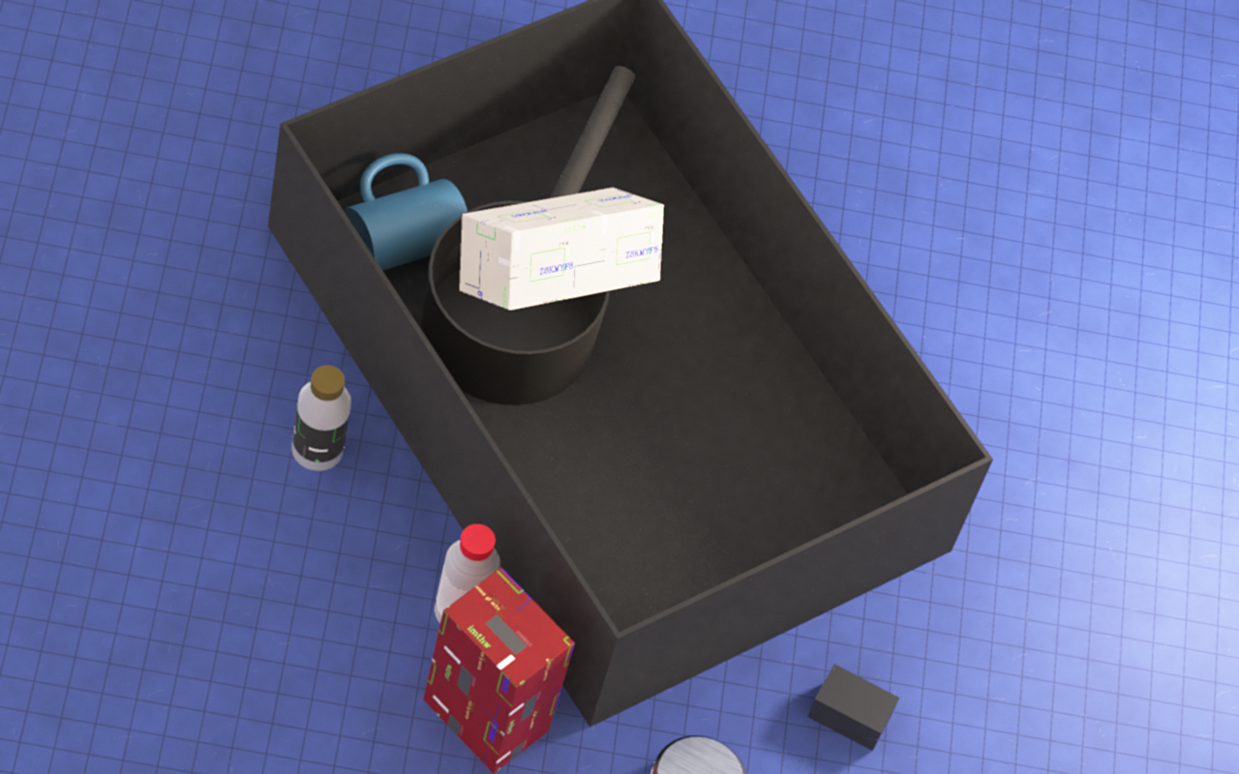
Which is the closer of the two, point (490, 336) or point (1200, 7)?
point (490, 336)

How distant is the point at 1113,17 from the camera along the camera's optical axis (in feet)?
12.685

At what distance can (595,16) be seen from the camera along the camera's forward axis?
141.16 inches

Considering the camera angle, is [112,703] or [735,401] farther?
[735,401]

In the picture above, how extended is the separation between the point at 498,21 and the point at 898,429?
616 millimetres

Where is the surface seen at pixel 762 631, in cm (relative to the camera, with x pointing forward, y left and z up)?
(338.9, -12.9, -22.2)

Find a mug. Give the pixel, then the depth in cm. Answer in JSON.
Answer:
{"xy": [404, 215], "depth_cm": 351.4}

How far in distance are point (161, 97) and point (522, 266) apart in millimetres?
505

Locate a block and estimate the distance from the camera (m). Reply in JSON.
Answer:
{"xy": [853, 707], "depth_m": 3.353}

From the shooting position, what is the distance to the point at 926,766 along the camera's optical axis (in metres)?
3.374

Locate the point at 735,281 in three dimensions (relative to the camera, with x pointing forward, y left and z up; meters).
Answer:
(3.619, -0.112, 0.103)

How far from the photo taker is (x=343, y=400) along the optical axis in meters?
3.370

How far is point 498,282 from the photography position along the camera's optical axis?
3336mm

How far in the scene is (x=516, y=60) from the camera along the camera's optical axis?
11.711 feet

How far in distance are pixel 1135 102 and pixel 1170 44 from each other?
0.089 metres

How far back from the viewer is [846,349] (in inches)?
138.34

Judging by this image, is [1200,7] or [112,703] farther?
[1200,7]

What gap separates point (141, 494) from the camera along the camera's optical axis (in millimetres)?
3402

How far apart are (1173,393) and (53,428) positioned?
1077mm
